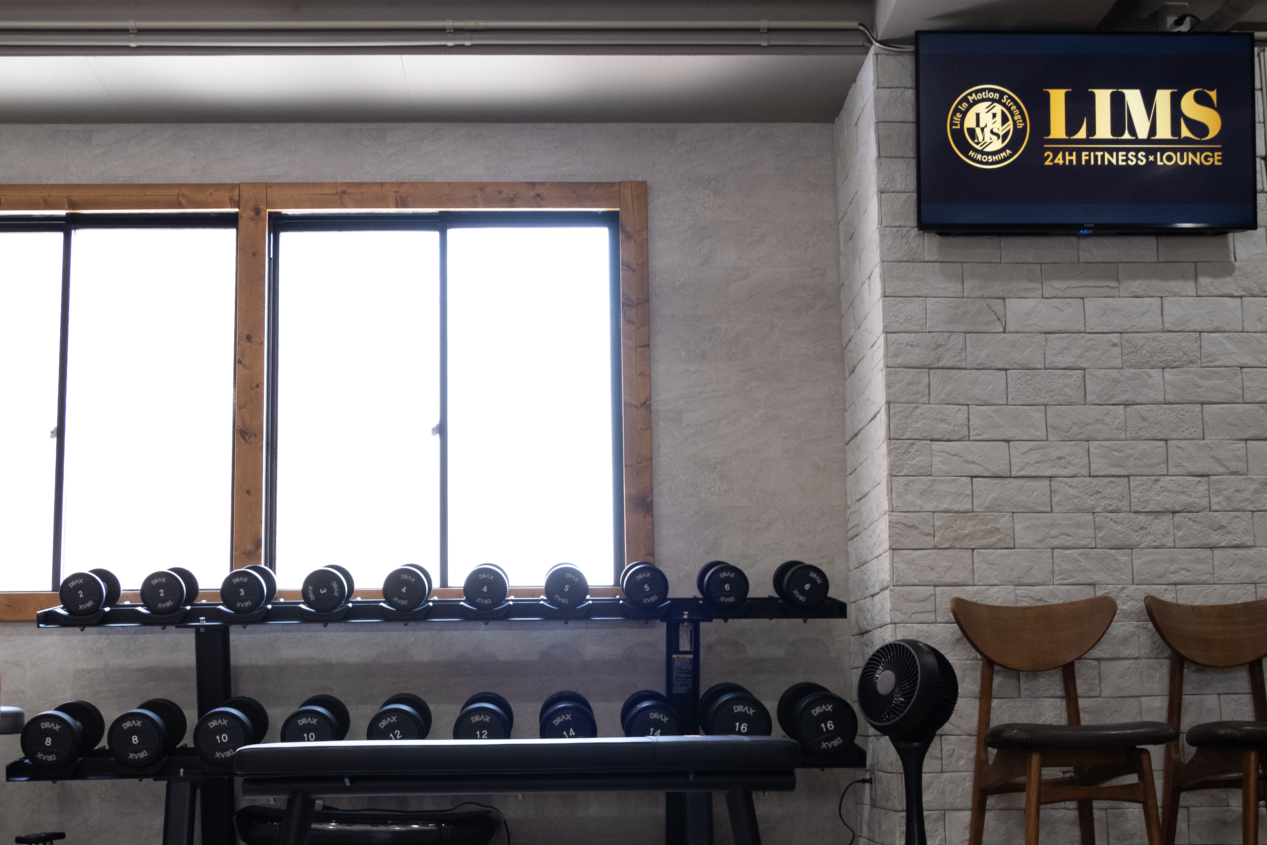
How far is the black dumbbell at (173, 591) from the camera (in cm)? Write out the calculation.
Endpoints: (139, 589), (199, 589)
Actual size ≈ 17.4 cm
Size in the image = 199 − 139 = 60 px
Focal length ≈ 1320 px
Distance from the camera = focal length × actual size / size in the image = 1320 × 17.4 / 60 = 382.8 cm
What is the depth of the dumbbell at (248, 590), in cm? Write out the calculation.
Endpoints: (220, 589), (277, 589)
Actual size ≈ 16.8 cm
Size in the image = 277 − 220 = 57 px
Distance from the camera = focal length × actual size / size in the image = 1320 × 16.8 / 57 = 389.1 cm
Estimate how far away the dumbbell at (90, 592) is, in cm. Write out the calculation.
Endpoints: (59, 592), (121, 592)
Actual size ≈ 18.1 cm
Size in the image = 121 − 59 = 62 px
Distance from the camera = focal length × actual size / size in the image = 1320 × 18.1 / 62 = 385.4 cm
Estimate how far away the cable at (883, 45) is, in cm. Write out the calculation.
Endpoints: (856, 26), (914, 52)
Actual size ≈ 18.0 cm
Size in the image = √((914 − 856)² + (52 − 26)²) = 64 px
Distance from the camera = focal length × actual size / size in the image = 1320 × 18.0 / 64 = 371.2 cm
